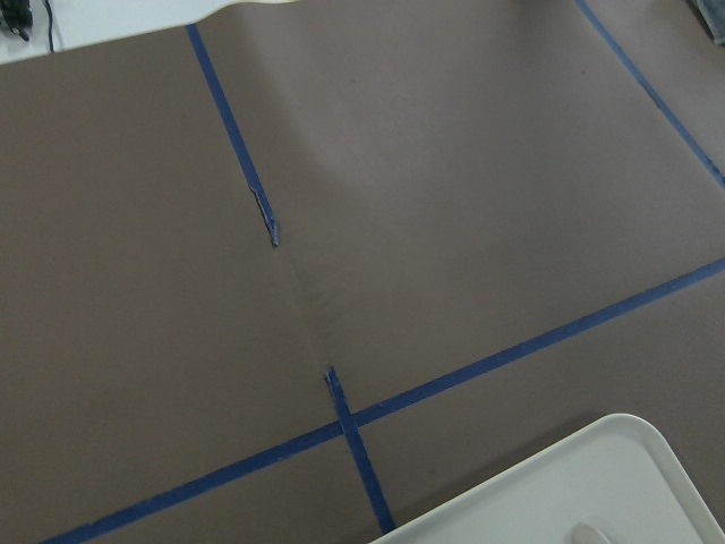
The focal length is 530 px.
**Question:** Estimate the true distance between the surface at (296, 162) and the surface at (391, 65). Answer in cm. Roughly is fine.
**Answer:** 14 cm

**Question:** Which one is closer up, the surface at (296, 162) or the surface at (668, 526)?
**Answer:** the surface at (668, 526)

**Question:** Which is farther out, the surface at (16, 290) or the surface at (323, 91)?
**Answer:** the surface at (323, 91)

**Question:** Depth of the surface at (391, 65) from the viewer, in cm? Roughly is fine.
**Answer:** 50 cm

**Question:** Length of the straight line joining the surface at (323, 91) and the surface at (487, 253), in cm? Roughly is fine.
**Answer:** 21 cm

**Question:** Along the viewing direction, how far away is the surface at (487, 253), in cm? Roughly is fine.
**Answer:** 42 cm

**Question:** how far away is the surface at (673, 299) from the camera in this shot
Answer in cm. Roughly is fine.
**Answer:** 42 cm

